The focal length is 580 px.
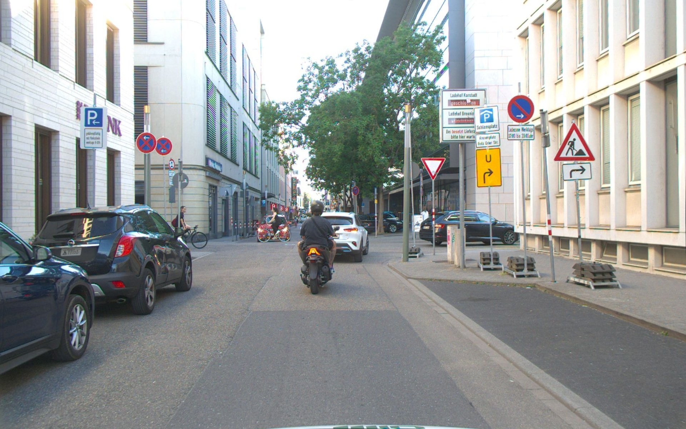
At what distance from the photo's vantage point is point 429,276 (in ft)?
43.2

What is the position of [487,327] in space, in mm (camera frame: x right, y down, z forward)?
(1877, 1496, 7800)

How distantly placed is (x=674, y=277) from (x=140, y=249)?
9954 millimetres

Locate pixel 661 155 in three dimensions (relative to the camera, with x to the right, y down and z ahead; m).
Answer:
(6.56, -1.11, 12.09)

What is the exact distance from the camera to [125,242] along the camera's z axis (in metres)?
8.49

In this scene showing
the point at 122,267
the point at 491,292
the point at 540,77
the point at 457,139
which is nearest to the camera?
the point at 122,267

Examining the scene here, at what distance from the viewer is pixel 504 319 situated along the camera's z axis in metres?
8.27

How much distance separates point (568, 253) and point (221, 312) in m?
11.0

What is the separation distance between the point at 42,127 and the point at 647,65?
47.0ft

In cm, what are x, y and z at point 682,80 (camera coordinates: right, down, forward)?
(631, -234, 1091)

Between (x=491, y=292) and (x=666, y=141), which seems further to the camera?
(x=666, y=141)

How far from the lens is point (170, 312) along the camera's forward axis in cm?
905

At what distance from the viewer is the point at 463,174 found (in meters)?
40.6

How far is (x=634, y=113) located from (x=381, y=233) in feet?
88.0

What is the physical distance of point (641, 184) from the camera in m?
12.7

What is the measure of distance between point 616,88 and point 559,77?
4.08 meters

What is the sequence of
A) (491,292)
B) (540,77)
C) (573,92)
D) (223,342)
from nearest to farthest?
(223,342) < (491,292) < (573,92) < (540,77)

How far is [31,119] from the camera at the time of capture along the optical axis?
13.8 meters

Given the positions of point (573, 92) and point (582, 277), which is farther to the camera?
point (573, 92)

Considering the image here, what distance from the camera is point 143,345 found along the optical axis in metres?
6.80

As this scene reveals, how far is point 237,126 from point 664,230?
41668mm

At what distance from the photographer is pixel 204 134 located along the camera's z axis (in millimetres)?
34591

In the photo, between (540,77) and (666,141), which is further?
(540,77)
